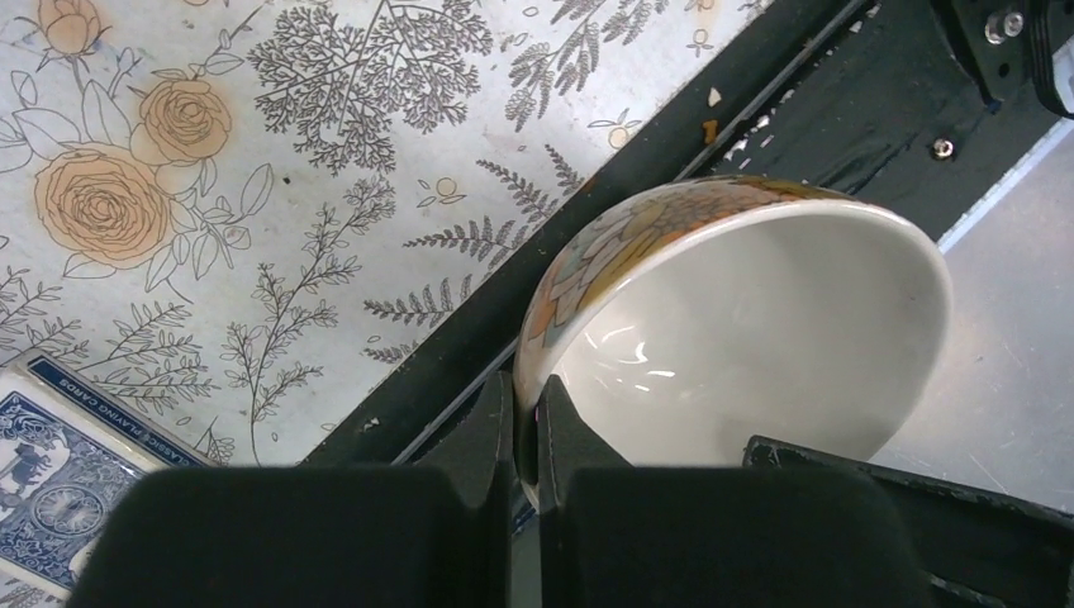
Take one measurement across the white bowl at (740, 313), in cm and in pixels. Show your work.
Actual span ≈ 10.6 cm
Opposite edges: (519, 348), (951, 301)
Span in pixels = √((951 − 519)² + (348 − 301)²) = 435 px
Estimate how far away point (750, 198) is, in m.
0.11
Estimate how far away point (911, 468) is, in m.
0.32
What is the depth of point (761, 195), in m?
0.11
